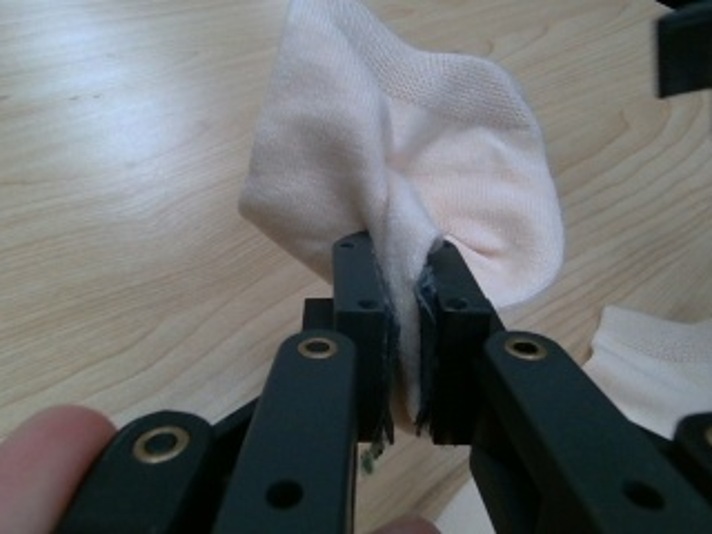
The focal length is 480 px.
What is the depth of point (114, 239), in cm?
18.3
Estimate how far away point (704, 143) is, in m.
0.28
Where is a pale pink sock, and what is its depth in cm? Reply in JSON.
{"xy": [428, 167], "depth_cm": 11.4}
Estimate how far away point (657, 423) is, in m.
0.16
